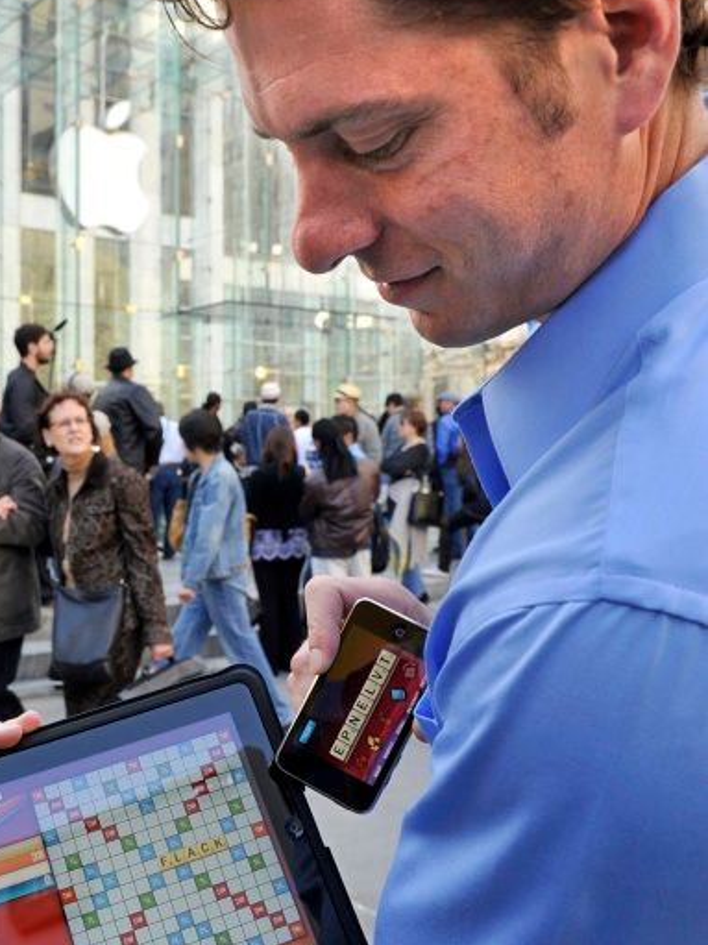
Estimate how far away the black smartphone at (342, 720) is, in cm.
120.9
